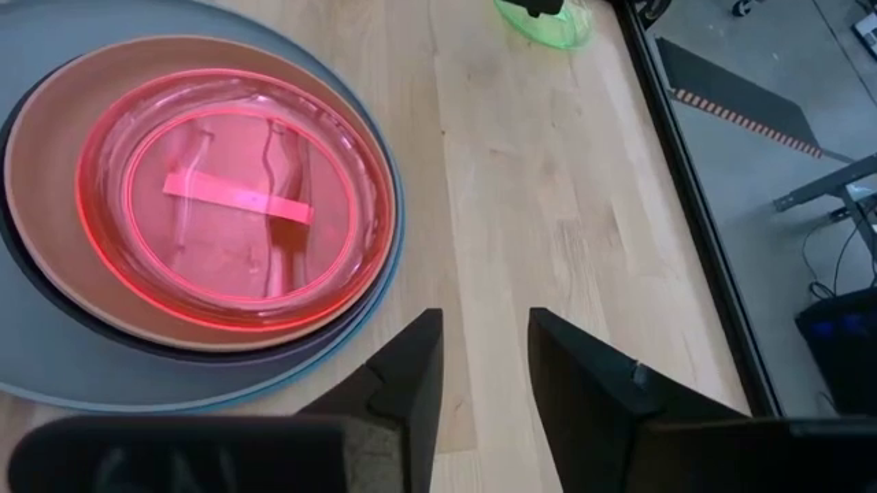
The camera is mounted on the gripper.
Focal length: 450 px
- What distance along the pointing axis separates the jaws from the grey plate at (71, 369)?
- about 8.0 cm
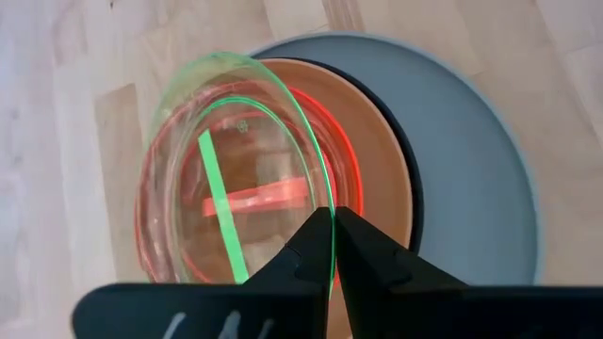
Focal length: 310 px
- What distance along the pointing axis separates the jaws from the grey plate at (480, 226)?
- about 6.7 cm
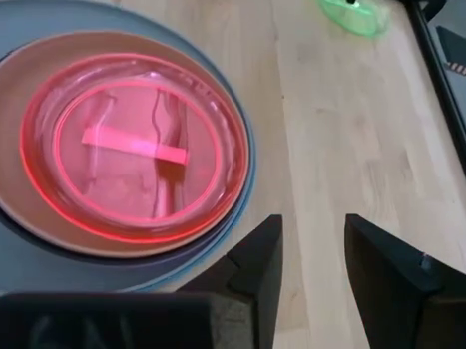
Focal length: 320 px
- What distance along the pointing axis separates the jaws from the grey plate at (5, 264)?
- about 7.9 cm
